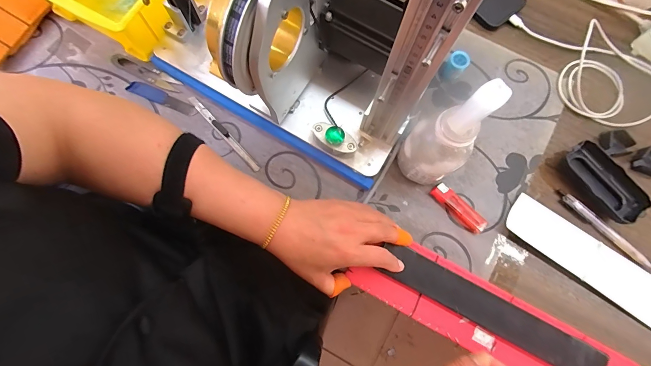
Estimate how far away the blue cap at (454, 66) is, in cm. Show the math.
Edge pixels: (465, 52), (441, 80)
Actual size across the line of sight ~ 5.3 cm
Size in the image = sqrt((465 - 441)**2 + (80 - 52)**2) = 37 px
Focal length ~ 310 px
Depth = focal length * actual size / size in the image = 310 * 5.3 / 37 = 44.4 cm
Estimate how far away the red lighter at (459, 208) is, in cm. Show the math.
Edge pixels: (434, 186), (483, 231)
Actual size across the line of sight ~ 8.7 cm
Size in the image = sqrt((483 - 434)**2 + (231 - 186)**2) = 67 px
Depth = focal length * actual size / size in the image = 310 * 8.7 / 67 = 40.3 cm
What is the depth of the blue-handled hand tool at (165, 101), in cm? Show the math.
Edge pixels: (129, 84), (196, 113)
Actual size across the line of sight ~ 10.2 cm
Size in the image = sqrt((196 - 129)**2 + (113 - 84)**2) = 73 px
Depth = focal length * actual size / size in the image = 310 * 10.2 / 73 = 43.3 cm
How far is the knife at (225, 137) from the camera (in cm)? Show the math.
Edge pixels: (190, 96), (258, 171)
Actual size across the line of sight ~ 13.9 cm
Size in the image = sqrt((258 - 190)**2 + (171 - 96)**2) = 101 px
Depth = focal length * actual size / size in the image = 310 * 13.9 / 101 = 42.7 cm
